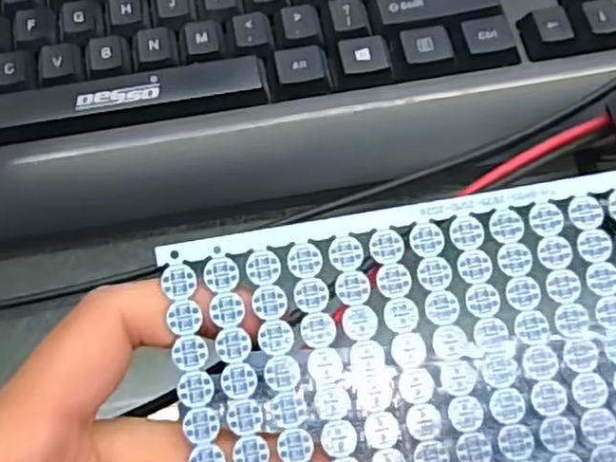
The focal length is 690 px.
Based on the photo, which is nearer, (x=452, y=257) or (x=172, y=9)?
(x=452, y=257)

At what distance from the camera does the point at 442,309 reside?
17.6 cm

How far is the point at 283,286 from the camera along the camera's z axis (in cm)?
16.9

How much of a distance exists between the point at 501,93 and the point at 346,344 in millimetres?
142

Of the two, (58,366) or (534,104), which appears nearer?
(58,366)

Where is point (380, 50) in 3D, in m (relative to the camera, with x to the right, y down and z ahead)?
(0.026, -0.069, 0.264)

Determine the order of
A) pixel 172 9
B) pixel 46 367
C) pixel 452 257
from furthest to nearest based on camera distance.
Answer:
1. pixel 172 9
2. pixel 452 257
3. pixel 46 367

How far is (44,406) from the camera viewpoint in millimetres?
144

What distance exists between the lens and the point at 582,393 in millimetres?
179

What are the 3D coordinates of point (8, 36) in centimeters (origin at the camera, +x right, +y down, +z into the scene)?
(-12.0, -7.8, 25.9)

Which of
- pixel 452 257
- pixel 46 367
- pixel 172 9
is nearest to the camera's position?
pixel 46 367

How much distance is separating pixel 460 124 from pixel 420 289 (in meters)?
0.113

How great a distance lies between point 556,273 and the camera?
0.182m

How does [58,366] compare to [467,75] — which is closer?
[58,366]

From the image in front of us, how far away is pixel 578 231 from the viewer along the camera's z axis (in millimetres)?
184

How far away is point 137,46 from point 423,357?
6.40 inches

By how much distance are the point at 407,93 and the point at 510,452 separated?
14.0cm

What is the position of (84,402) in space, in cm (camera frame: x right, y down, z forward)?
(-5.0, 3.8, 15.2)

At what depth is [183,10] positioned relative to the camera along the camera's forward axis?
0.266 meters

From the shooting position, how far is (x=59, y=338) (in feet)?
0.496

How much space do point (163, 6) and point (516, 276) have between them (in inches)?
6.73

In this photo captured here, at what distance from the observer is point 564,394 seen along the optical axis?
0.178 m
